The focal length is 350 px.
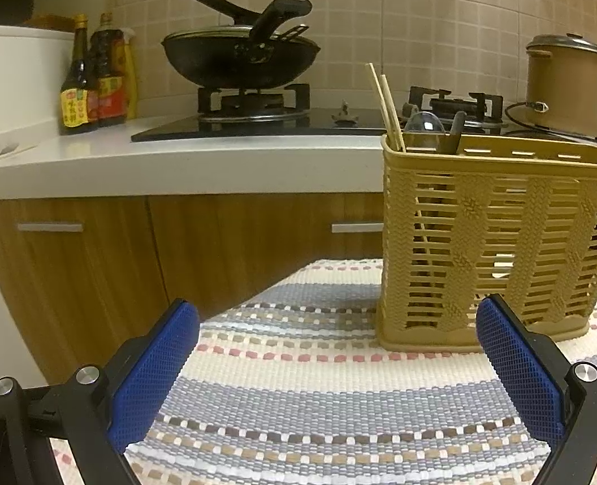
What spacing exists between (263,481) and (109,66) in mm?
877

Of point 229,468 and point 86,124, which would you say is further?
point 86,124

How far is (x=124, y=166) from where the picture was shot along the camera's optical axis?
14.52 inches

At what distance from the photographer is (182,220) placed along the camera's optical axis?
1.362ft

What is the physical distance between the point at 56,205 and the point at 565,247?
0.56 meters

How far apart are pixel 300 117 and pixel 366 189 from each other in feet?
0.93

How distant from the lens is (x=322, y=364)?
23.9 centimetres

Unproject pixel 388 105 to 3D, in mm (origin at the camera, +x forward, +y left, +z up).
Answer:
(222, -62, 94)

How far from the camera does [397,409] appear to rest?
0.643 ft

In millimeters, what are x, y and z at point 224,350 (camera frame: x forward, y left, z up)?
(254, 57, -83)

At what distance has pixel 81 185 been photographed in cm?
38.0

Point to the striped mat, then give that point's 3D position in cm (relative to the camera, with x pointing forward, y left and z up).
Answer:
(339,441), at (18.0, -2.1, -11.8)

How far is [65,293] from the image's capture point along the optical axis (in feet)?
1.54

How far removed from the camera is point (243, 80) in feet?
1.80

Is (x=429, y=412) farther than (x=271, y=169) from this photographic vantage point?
No

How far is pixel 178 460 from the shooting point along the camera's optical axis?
0.17 metres

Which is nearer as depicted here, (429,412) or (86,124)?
(429,412)

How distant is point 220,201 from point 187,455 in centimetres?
28.7
